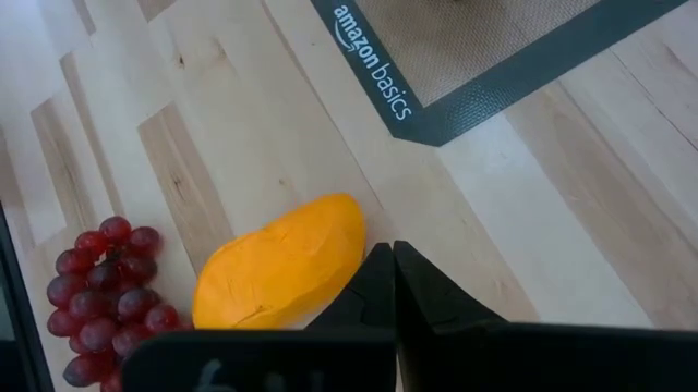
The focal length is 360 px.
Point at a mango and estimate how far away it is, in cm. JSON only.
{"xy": [280, 267], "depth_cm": 17.5}
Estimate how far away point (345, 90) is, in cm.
22.8
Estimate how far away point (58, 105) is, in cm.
28.8
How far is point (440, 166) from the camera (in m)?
0.21
